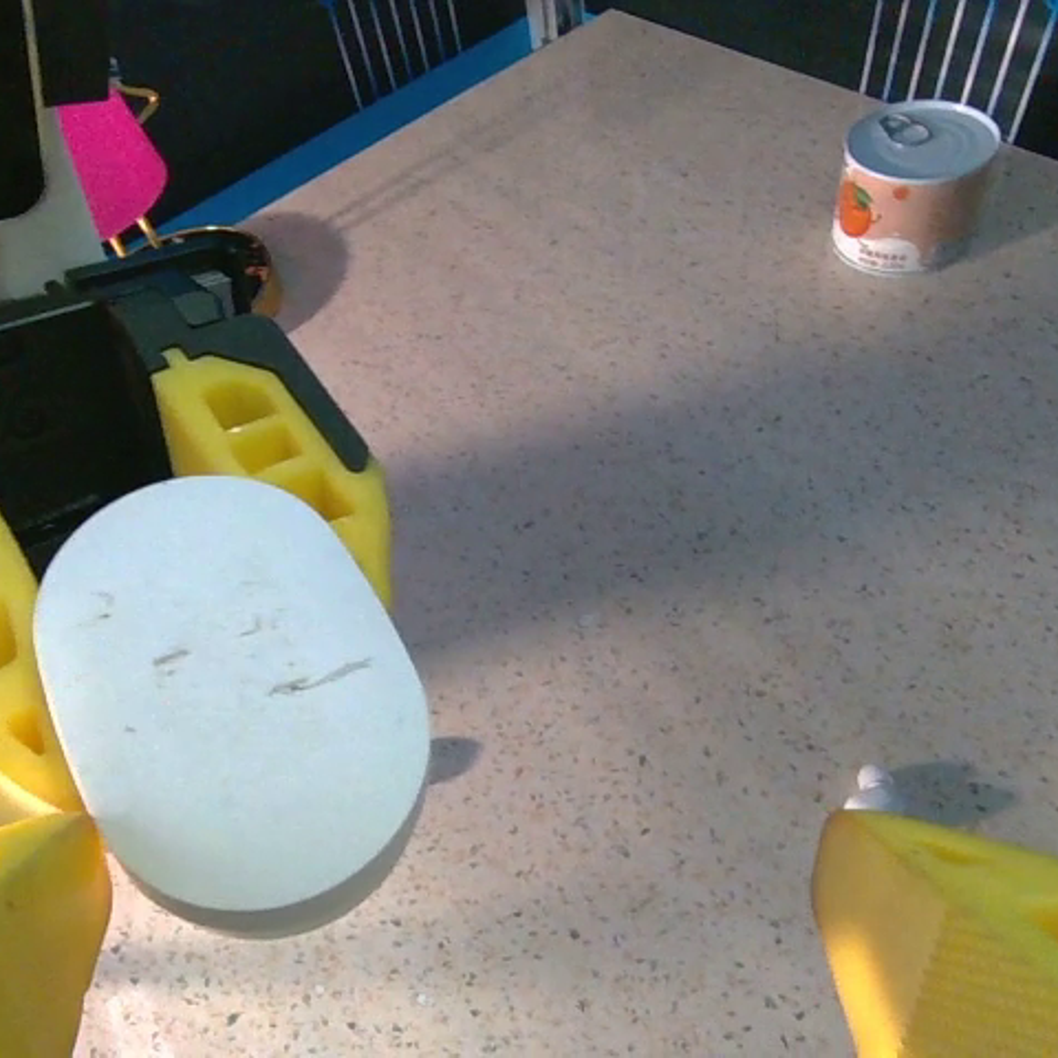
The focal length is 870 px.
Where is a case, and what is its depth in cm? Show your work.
Position in the image: (230, 695)
Edges: (130, 496), (340, 916)
Span in the image = sqrt((340 - 130)^2 + (916 - 496)^2) = 470 px
True span ≈ 5.9 cm
Depth = focal length * true span / span in the image = 870 * 5.9 / 470 = 10.9 cm
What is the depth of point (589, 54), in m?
0.71
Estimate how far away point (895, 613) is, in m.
0.37
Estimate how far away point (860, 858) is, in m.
0.08
